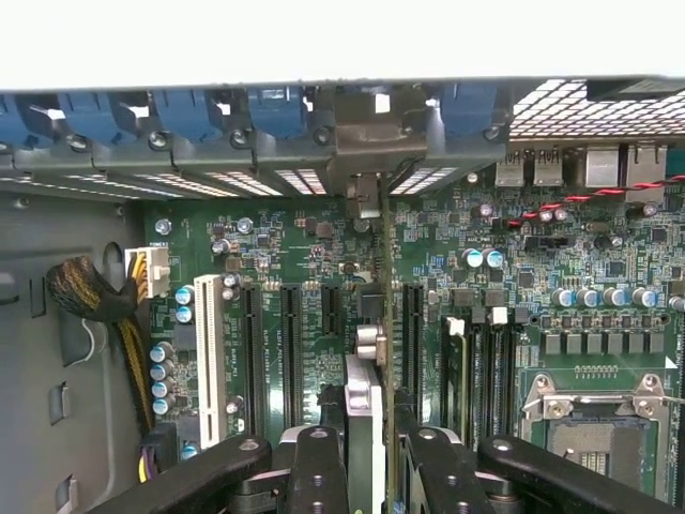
Prompt: Checking: how far is the motherboard @ x=599, y=290 from my camera right now (cm)?
Response: Approximately 21.4 cm

Prompt: Checking: how far is the spot at pixel x=484, y=186 from my camera right now (cm)?
Response: Approximately 21.1 cm

Prompt: Checking: how far is the spot at pixel x=112, y=393 from my camera right now (cm)?
Response: Approximately 19.8 cm

Prompt: Checking: how far is the spot at pixel x=461, y=348 from my camera right now (cm)?
Response: Approximately 18.7 cm

Prompt: Checking: how far is the spot at pixel x=283, y=142 from my camera right now (cm)?
Response: Approximately 10.4 cm

Prompt: Checking: how far is the spot at pixel x=379, y=248 from my camera right now (cm)?
Response: Approximately 21.4 cm

Prompt: Please estimate how far the spot at pixel x=599, y=399 lies from the motherboard @ x=599, y=290. Report lengths in cm.
Response: Approximately 5.5 cm

Prompt: Say the depth of the spot at pixel x=488, y=200. Report lengths in cm.
Response: Approximately 21.2 cm

